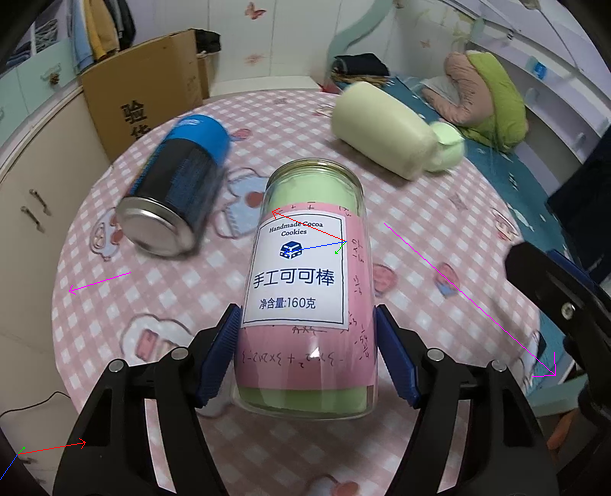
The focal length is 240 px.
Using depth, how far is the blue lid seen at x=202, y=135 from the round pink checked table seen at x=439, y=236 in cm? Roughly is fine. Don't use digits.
Twenty-three centimetres.
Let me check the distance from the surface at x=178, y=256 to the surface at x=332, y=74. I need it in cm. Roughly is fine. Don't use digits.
One hundred fifty-seven centimetres.
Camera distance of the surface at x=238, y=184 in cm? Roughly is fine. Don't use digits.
Twenty-two centimetres.
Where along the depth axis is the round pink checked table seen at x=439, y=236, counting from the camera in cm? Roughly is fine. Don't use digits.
Twenty centimetres.
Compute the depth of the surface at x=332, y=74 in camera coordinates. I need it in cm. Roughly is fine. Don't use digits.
One hundred twenty-two centimetres.
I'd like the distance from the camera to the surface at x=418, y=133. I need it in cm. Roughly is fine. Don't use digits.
Nineteen centimetres.
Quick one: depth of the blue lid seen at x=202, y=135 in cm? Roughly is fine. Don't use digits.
Sixteen centimetres.
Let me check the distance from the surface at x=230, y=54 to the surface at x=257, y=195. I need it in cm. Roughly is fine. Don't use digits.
One hundred fifty-one centimetres.
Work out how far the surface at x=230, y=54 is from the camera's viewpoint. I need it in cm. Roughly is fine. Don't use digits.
One hundred six centimetres.
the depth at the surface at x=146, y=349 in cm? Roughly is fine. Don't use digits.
Thirteen centimetres.
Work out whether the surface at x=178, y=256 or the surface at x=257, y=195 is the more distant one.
The surface at x=257, y=195.
